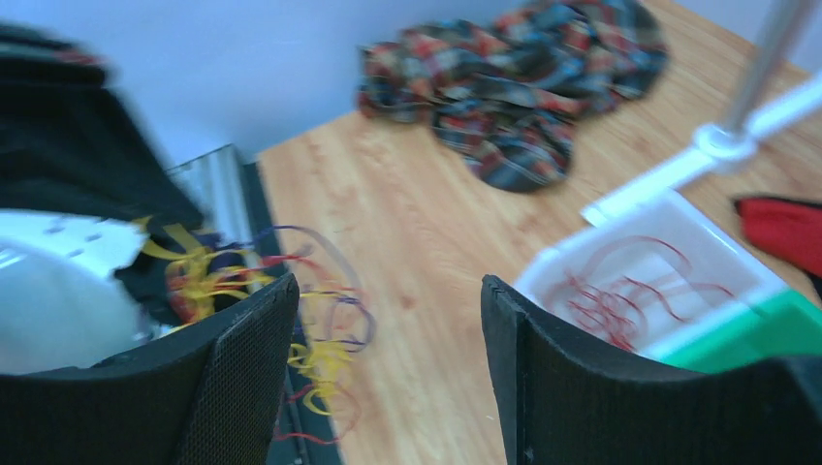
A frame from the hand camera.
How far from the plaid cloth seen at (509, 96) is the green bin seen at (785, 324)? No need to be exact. 345 millimeters.
